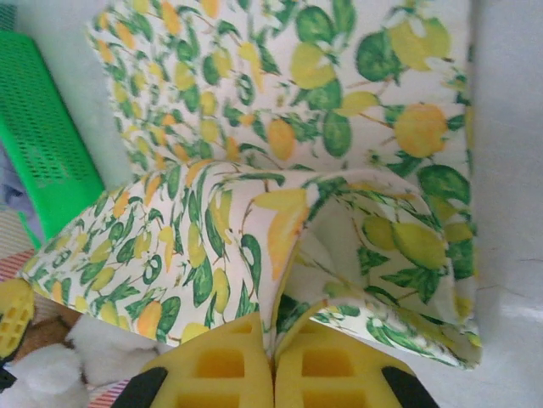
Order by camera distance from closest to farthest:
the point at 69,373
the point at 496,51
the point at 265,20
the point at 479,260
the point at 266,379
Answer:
the point at 266,379
the point at 496,51
the point at 479,260
the point at 265,20
the point at 69,373

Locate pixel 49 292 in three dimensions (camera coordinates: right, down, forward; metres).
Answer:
(-0.180, 0.072, 0.273)

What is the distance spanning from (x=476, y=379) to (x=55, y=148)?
534 millimetres

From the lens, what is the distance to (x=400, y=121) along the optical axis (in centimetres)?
14.9

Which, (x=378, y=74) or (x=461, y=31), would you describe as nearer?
(x=461, y=31)

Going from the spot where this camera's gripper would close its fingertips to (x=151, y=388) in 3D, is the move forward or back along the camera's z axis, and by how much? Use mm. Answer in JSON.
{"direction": "back", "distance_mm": 36}

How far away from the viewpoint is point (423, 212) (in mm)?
145

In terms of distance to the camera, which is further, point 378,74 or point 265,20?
point 265,20

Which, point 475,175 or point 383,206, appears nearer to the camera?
point 475,175

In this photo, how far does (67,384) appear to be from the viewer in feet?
1.62

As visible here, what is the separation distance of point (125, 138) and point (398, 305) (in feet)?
1.14

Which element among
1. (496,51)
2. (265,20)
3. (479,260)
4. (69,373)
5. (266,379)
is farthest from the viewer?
(69,373)

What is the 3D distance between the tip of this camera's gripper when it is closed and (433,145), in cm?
10.5

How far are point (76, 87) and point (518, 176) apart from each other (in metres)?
0.51

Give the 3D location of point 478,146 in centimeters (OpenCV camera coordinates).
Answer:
(8.3, -2.3, 13.0)

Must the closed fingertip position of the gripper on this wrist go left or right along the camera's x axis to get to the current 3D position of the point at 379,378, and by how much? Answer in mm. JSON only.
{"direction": "right", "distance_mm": 18}

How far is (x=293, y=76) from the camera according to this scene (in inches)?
7.24

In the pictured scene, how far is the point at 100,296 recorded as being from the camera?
0.24 m

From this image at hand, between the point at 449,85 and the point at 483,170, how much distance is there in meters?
0.04

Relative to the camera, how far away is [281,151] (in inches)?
8.25

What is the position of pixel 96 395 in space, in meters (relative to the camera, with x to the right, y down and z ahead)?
(-0.275, 0.306, 0.531)

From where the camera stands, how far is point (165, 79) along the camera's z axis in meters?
0.28

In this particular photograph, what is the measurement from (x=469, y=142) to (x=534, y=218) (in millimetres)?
37

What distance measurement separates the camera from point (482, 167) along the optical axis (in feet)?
0.43

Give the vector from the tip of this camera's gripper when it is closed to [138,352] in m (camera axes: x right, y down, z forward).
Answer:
(-0.220, 0.215, 0.469)

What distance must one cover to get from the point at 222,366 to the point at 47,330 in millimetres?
697

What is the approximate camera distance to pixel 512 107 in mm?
118
